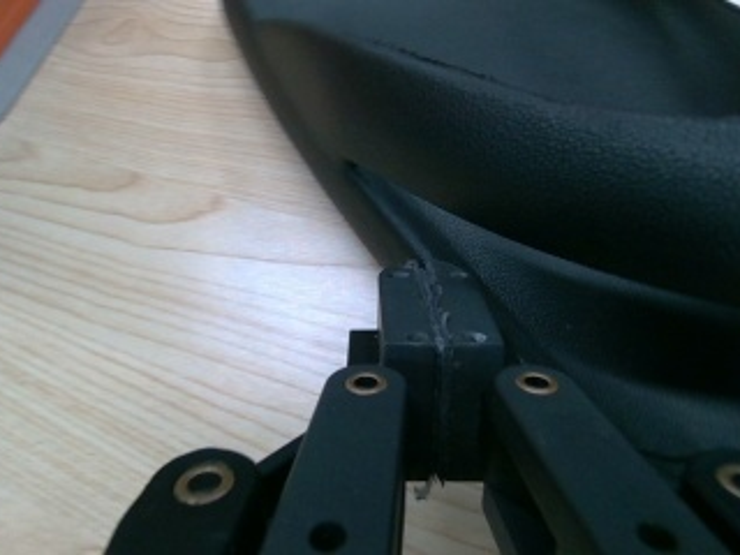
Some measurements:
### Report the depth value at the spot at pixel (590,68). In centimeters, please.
About 14cm.

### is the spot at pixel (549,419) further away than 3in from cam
Nope.

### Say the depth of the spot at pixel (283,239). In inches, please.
Looks like 6in.

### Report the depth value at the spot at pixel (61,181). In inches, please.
The depth is 7in.

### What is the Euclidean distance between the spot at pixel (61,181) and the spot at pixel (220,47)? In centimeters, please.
Roughly 7cm.

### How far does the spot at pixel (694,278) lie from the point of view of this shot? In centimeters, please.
Somewhere near 7cm.

